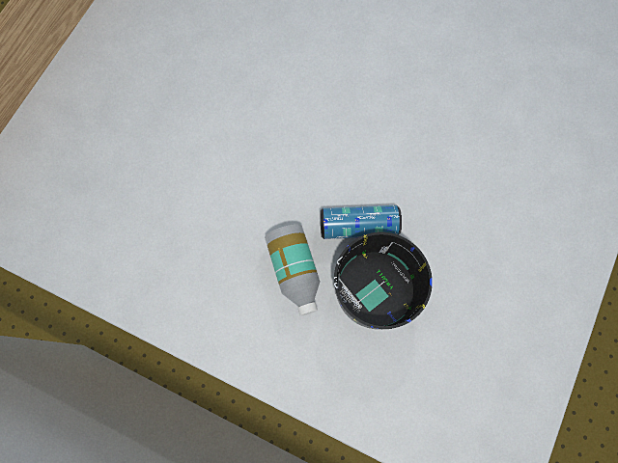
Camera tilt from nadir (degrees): 15
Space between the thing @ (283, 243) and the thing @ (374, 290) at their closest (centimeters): 2.4
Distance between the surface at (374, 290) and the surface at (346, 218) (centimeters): 13.2
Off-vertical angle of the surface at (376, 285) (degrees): 90
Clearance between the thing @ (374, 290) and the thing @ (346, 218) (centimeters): 1.5
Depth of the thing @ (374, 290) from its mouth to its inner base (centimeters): 9.0
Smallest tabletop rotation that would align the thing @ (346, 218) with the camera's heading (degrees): 88
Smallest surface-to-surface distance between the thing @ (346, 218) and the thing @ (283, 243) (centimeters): 2.6
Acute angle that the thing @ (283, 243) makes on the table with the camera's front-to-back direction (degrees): 17
